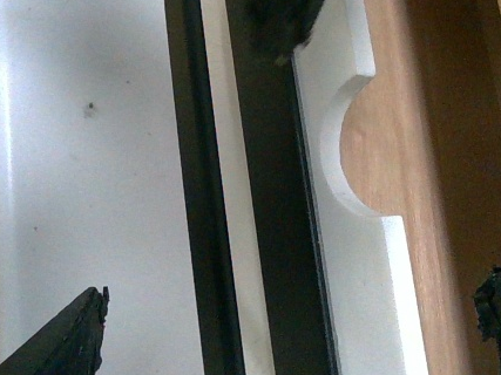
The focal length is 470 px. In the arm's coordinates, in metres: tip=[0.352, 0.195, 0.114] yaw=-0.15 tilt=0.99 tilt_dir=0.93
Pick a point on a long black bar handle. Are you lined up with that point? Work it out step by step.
Long black bar handle: pixel (201, 216)
Going straight down, the gripper lands at: (36, 310)
Offset right in the picture ≈ 0.003 m
Offset up in the picture ≈ 0.024 m
Picture right, in the arm's axes = (cos(yaw), sin(yaw)) = (cos(-0.15), sin(-0.15)) = (0.989, -0.149)
Picture up, in the arm's axes = (-sin(yaw), cos(yaw)) = (0.149, 0.989)
Move = offset right × picture right + offset up × picture up = 0.003 × (0.989, -0.149) + 0.024 × (0.149, 0.989) = (0.007, 0.023) m
Target = tip + move = (0.352, 0.195) + (0.007, 0.023) = (0.359, 0.218) m
Length of the move = √(0.007² + 0.023²) = 0.024 m
Lined up (within 0.02 m)? 0.024 ≥ 0.02, so no
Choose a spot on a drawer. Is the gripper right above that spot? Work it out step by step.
Drawer: pixel (99, 133)
Going straight down, the gripper lands at: (36, 310)
Offset right in the picture ≈ 0.022 m
Offset up in the picture ≈ 0.109 m
Picture right, in the arm's axes = (cos(yaw), sin(yaw)) = (cos(-0.15), sin(-0.15)) = (0.989, -0.149)
Picture up, in the arm's axes = (-sin(yaw), cos(yaw)) = (0.149, 0.989)
Move = offset right × picture right + offset up × picture up = 0.022 × (0.989, -0.149) + 0.109 × (0.149, 0.989) = (0.038, 0.105) m
Target = tip + move = (0.352, 0.195) + (0.038, 0.105) = (0.390, 0.300) m
Length of the move = √(0.038² + 0.105²) = 0.112 m
Lined up (within 0.02 m)? 0.112 ≥ 0.02, so no
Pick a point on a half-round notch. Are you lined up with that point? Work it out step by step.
Half-round notch: pixel (356, 149)
Going straight down, the gripper lands at: (36, 310)
Offset right in the picture ≈ 0.103 m
Offset up in the picture ≈ 0.076 m
Picture right, in the arm's axes = (cos(yaw), sin(yaw)) = (cos(-0.15), sin(-0.15)) = (0.989, -0.149)
Picture up, in the arm's axes = (-sin(yaw), cos(yaw)) = (0.149, 0.989)
Move = offset right × picture right + offset up × picture up = 0.103 × (0.989, -0.149) + 0.076 × (0.149, 0.989) = (0.113, 0.060) m
Target = tip + move = (0.352, 0.195) + (0.113, 0.060) = (0.465, 0.255) m
Length of the move = √(0.113² + 0.060²) = 0.128 m
Lined up (within 0.02 m)? 0.128 ≥ 0.02, so no
